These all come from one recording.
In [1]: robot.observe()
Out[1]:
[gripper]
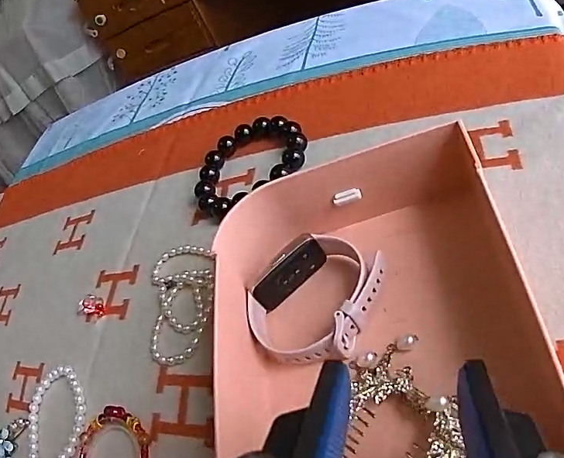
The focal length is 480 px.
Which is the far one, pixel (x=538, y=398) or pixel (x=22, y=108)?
pixel (x=22, y=108)
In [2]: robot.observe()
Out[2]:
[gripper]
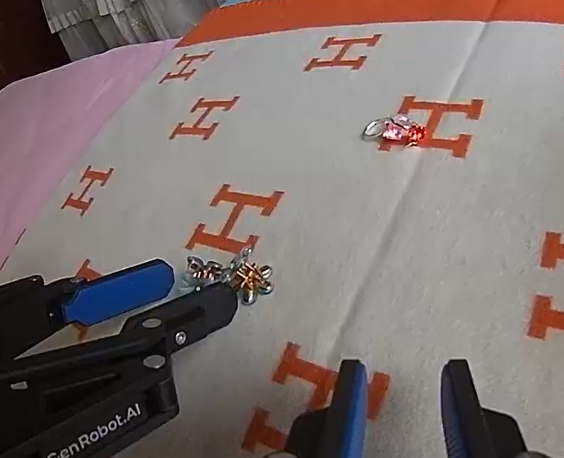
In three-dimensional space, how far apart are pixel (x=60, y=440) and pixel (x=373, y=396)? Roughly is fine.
around 0.10 m
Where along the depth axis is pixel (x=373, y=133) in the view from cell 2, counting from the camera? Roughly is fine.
around 0.24 m
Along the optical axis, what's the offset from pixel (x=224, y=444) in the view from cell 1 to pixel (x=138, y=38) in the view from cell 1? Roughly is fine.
around 1.08 m
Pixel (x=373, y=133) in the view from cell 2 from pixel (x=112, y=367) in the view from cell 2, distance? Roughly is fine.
around 0.17 m
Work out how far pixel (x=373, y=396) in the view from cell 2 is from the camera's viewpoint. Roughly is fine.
around 0.15 m
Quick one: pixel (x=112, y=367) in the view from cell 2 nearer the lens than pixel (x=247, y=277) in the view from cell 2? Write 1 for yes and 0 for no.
1
